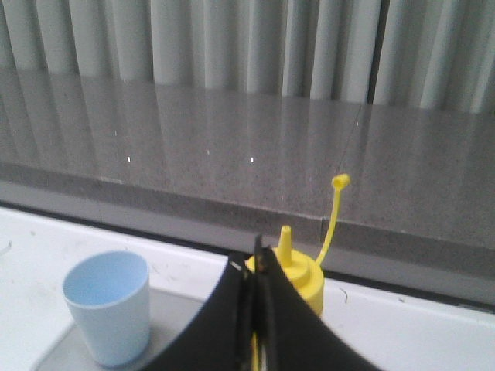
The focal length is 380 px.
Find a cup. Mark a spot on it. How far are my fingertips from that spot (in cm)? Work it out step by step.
Where the fingertips would meet: at (254, 281), depth ≈ 11.7 cm
Cup: at (109, 305), depth ≈ 30.9 cm
Ahead = object depth − fingertip depth = 30.9 − 11.7 = 19.2 cm
Right of the fingertips ≈ -11.2 cm
Down from the fingertips ≈ 7.2 cm
Straight-line distance = √(ahead² + right² + down²) = √(19.2² + (-11.2)² + 7.2²) = 23.4 cm
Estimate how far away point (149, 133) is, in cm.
79.2
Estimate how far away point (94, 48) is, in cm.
125.7
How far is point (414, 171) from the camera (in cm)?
63.0
